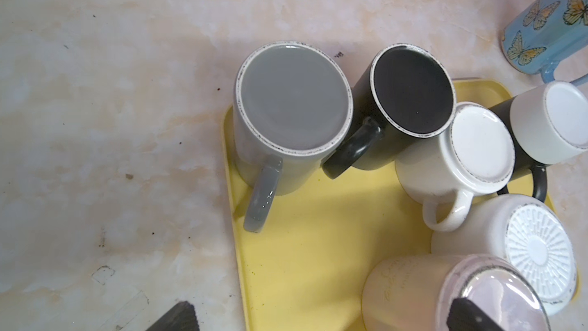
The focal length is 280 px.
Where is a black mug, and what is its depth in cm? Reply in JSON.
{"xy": [402, 91], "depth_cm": 22.0}
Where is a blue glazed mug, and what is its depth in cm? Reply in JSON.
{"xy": [577, 14], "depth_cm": 32.6}
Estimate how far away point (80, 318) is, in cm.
20.4
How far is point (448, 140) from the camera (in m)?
0.239
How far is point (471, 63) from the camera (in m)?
0.393
